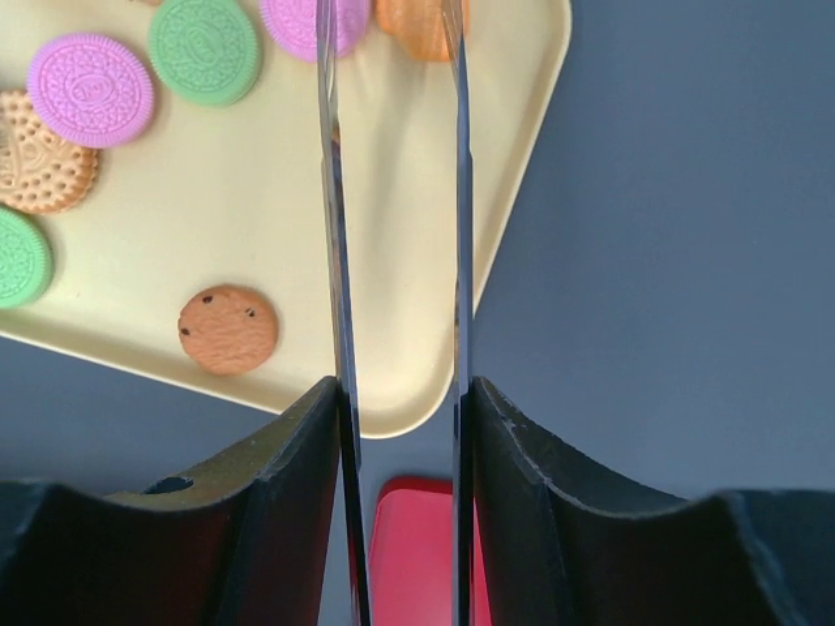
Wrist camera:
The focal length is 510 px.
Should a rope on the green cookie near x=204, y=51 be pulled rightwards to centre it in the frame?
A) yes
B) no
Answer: A
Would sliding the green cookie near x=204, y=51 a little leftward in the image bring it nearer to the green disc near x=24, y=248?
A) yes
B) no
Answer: A
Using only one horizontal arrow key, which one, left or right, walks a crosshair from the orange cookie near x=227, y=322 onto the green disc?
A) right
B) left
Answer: B
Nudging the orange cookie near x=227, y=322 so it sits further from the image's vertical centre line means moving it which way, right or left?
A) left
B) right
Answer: A
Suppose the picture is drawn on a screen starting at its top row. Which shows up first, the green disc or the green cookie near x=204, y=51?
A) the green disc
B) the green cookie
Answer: B
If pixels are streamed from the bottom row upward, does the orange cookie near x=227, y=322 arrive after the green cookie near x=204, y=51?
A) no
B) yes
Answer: A
